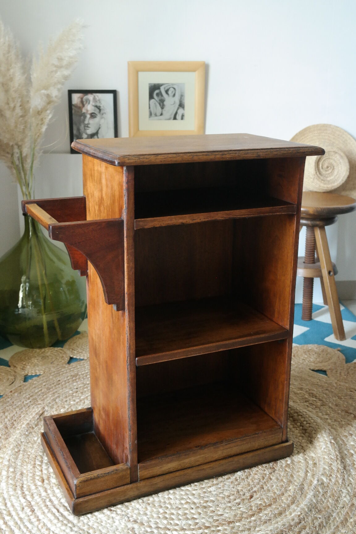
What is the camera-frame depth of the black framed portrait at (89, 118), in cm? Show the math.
Edges: (70, 90), (70, 146)
True size across the view ≈ 21.1 cm
Apparent size = 146 - 90 = 56 px
Focal length ≈ 640 px
Depth = focal length × true size / apparent size = 640 × 21.1 / 56 = 241.1 cm
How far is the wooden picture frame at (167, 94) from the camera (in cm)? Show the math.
Edges: (128, 99), (205, 99)
True size across the view ≈ 28.8 cm
Apparent size = 205 - 128 = 77 px
Depth = focal length × true size / apparent size = 640 × 28.8 / 77 = 239.4 cm
